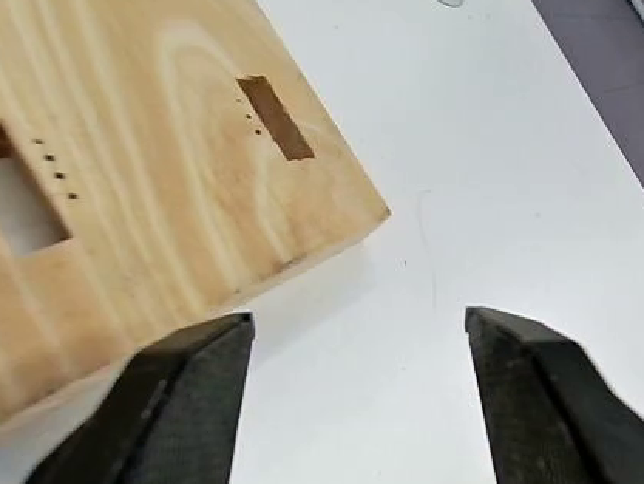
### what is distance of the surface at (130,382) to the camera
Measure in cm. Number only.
6.9

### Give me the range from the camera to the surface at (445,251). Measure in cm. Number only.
21.4

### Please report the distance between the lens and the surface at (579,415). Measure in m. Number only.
0.056

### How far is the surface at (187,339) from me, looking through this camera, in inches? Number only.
3.2

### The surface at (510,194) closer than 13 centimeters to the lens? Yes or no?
No

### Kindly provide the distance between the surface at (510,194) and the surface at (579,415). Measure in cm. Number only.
21.7

